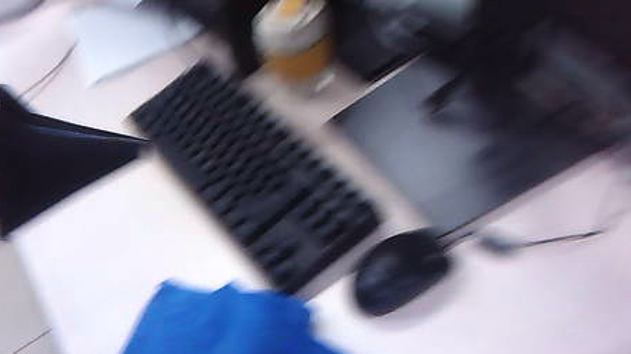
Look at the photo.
Is this statement true or false: the black keyboard at <286, 204> is smaller than the black mouse in real life? Answer: False.
Which of the black mouse or the black keyboard at <286, 204> would leave more free room in a box after being packed? Answer: The black mouse.
